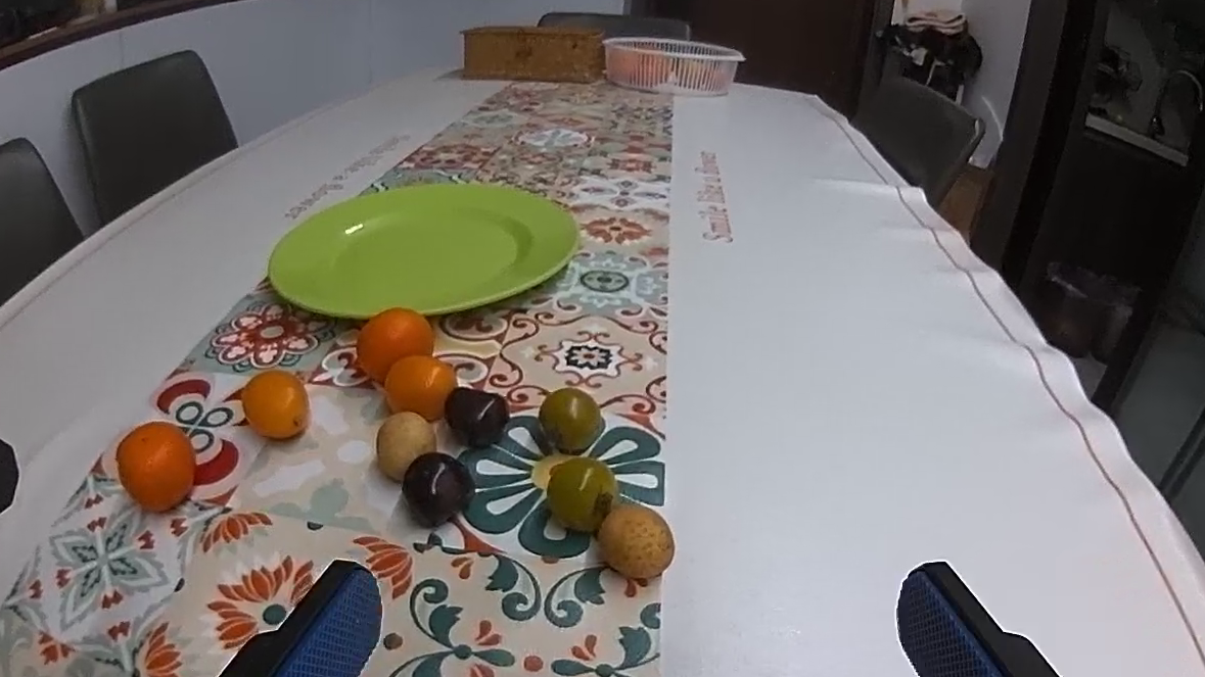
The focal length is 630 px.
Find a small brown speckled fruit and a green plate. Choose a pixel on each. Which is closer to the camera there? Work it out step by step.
Small brown speckled fruit: pixel (633, 538), depth ≈ 21.6 cm
Green plate: pixel (439, 247), depth ≈ 42.7 cm
Compare the depths: 21.6 < 42.7
Answer: small brown speckled fruit
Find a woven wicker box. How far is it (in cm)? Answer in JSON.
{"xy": [497, 49], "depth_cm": 102.4}
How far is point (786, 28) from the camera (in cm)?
217.9
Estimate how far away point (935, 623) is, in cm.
9.2
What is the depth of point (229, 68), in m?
1.138
